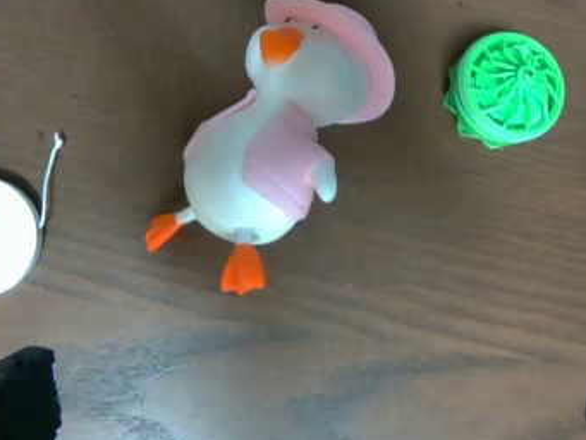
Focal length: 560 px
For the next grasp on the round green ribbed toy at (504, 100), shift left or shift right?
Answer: right
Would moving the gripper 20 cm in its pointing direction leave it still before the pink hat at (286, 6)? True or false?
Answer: false
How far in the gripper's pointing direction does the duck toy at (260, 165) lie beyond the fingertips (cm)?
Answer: 11.6 cm
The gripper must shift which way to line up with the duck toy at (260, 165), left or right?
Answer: left
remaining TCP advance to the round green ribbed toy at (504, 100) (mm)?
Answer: 171 mm
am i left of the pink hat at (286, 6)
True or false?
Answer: false
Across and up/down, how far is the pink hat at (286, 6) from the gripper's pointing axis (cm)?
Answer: left 1.1 cm, up 3.7 cm
